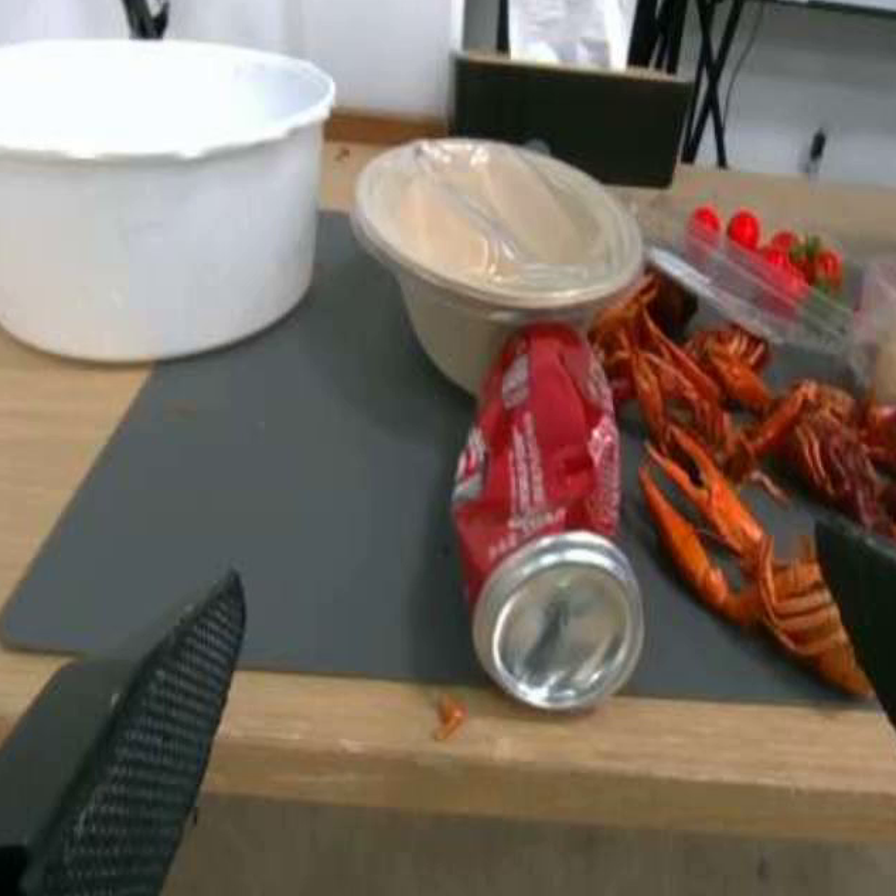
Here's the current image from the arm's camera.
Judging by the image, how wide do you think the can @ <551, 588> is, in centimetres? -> Something like 5.6 centimetres.
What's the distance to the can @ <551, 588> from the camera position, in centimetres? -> 20.6 centimetres.
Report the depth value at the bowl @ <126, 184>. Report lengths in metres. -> 0.314 metres or so.
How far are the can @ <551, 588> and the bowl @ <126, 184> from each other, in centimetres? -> Estimated: 24.6 centimetres.
